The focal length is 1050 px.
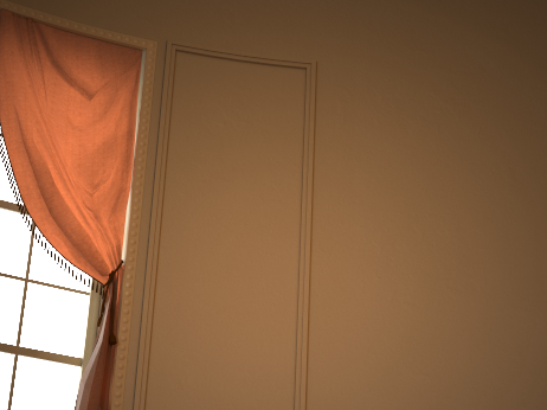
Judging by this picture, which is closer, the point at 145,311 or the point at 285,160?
the point at 145,311

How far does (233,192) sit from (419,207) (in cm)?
83

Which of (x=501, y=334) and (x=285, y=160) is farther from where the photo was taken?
(x=285, y=160)

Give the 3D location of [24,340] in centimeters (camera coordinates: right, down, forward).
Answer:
(-103, 56, 432)

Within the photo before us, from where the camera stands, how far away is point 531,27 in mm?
4979

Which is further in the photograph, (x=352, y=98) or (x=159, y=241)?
(x=352, y=98)

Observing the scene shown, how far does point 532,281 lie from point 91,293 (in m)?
1.89

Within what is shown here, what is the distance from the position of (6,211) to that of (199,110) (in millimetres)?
965

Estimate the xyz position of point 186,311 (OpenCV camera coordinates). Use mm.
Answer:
(-364, 443, 4365)

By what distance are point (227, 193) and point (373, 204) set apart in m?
0.65

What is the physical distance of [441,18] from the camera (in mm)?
5077

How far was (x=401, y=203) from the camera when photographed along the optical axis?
468 cm

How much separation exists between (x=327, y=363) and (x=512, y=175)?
1.19m

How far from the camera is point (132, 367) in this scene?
4204 mm

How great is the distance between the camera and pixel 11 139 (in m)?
4.40

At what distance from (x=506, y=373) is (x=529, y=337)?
19cm

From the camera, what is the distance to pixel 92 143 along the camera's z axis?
4560 millimetres

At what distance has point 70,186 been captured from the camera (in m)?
4.45

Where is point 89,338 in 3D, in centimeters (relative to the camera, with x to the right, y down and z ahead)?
(-79, 57, 445)

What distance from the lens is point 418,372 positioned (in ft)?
14.2

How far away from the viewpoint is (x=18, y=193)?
434 centimetres
